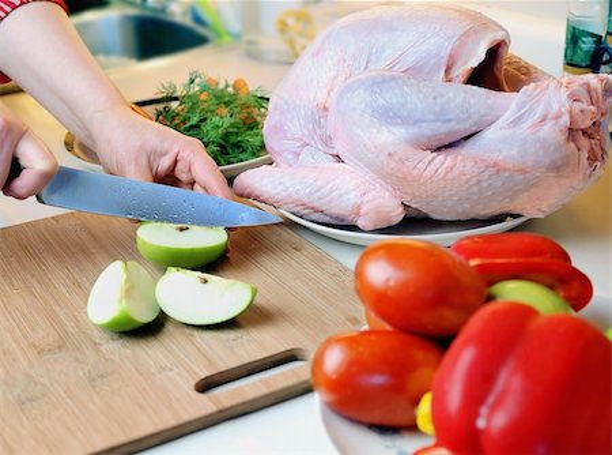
Between the red tomato located at (418,286) and the kitchen knife, the more distant from the lens is the kitchen knife.
To grasp the red tomato located at (418,286), the gripper must open about 5 cm.
In the real world, the longest dimension of the red tomato located at (418,286) is about 8 cm.
Between the fresh herb bunch and the red bell pepper located at (527,263), the object deeper in the scene is the fresh herb bunch.
